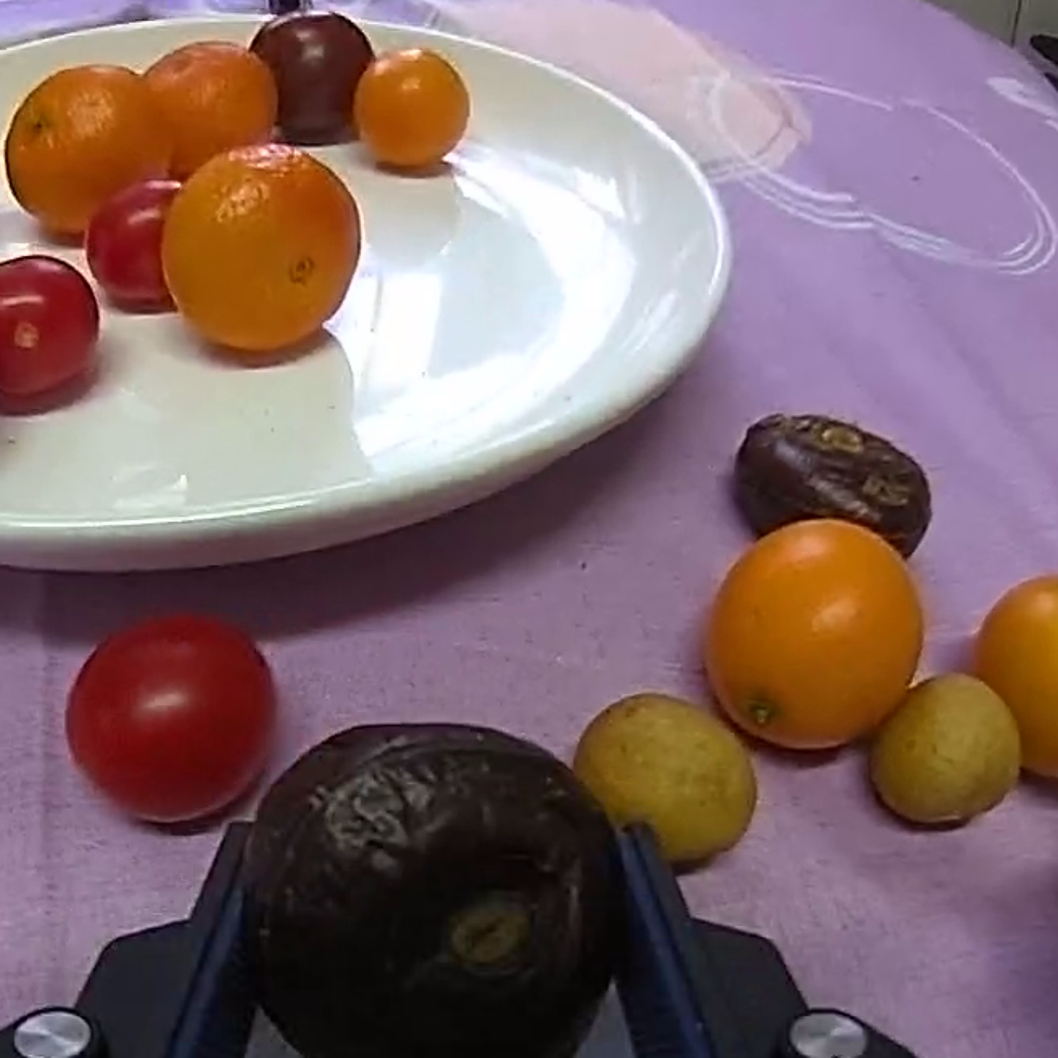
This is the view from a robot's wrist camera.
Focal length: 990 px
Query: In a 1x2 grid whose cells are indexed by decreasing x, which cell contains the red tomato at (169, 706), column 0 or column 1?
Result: column 1
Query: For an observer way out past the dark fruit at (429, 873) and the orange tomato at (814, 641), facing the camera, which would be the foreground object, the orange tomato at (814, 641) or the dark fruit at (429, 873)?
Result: the orange tomato
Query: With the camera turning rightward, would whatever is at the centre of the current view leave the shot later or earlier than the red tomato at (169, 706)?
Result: later
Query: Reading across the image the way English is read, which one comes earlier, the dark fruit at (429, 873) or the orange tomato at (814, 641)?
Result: the dark fruit
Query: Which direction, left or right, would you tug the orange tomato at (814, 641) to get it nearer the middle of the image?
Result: left
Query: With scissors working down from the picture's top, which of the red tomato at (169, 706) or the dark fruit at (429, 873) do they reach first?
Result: the red tomato
